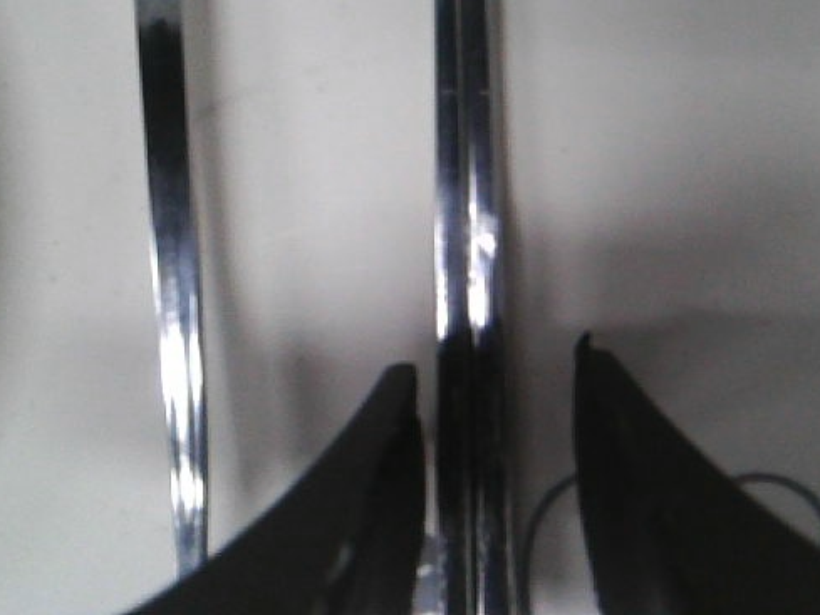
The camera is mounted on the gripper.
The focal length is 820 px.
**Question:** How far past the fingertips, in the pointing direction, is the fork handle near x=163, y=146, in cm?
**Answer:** Close to 2.4 cm.

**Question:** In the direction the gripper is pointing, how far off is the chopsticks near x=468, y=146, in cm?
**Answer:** Approx. 2.1 cm.

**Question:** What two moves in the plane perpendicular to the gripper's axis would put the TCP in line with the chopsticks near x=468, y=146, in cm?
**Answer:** The sideways and vertical offset from the gripper's axis to the chopsticks near x=468, y=146 is 0.6 cm left and 3.4 cm up.

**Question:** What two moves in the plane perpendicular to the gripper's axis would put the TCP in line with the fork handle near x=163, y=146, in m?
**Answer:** Move the gripper 0.053 m left and 0.033 m up.

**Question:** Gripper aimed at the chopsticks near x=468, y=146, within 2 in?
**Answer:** yes

